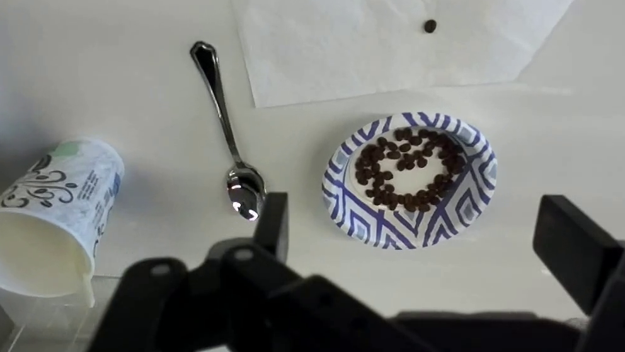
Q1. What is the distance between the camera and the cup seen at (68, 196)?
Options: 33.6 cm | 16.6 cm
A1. 33.6 cm

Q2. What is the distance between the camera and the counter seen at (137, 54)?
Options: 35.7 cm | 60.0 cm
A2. 35.7 cm

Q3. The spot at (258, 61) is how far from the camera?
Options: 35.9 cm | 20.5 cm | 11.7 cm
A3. 35.9 cm

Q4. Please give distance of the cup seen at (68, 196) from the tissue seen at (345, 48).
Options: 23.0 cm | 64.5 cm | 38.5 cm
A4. 23.0 cm

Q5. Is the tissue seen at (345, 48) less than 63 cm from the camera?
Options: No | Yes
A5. Yes

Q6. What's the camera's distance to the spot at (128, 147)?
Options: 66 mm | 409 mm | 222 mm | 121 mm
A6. 409 mm

